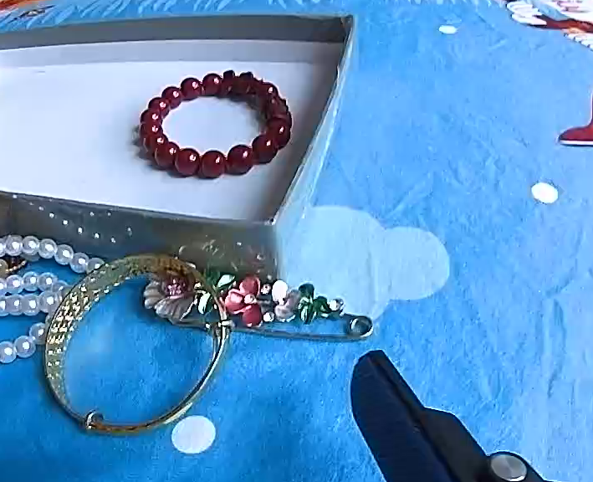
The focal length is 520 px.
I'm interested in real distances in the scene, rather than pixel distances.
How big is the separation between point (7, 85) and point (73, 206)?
0.216 metres

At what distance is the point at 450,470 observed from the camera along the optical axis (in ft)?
0.252

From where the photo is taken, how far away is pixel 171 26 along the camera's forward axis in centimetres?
29.6

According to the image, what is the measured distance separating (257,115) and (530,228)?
14.2cm

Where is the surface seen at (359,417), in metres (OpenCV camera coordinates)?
(0.016, 0.040, 0.114)

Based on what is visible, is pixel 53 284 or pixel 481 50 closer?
pixel 53 284

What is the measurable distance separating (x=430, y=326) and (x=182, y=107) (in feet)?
0.572

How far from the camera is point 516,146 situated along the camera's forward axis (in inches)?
9.02

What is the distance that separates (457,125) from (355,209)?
0.082 meters

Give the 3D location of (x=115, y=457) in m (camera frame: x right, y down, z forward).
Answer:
(-0.049, 0.064, 0.134)

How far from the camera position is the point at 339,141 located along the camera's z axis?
237 mm

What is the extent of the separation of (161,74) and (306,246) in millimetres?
170

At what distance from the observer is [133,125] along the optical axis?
257 mm

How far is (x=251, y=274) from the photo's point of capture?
17.1 cm

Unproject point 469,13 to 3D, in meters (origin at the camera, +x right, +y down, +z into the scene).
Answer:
(0.139, -0.164, 0.349)

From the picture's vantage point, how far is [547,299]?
16.7 centimetres

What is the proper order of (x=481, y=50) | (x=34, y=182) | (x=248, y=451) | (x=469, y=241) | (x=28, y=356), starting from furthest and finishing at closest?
(x=481, y=50)
(x=34, y=182)
(x=469, y=241)
(x=28, y=356)
(x=248, y=451)

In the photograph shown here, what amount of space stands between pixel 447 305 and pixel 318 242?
0.178 ft

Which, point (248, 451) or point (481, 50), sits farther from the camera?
point (481, 50)

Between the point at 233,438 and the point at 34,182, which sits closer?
the point at 233,438

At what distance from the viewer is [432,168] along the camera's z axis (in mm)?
220

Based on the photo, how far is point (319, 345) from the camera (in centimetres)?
16.1

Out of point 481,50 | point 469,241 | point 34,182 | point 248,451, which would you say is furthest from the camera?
point 481,50
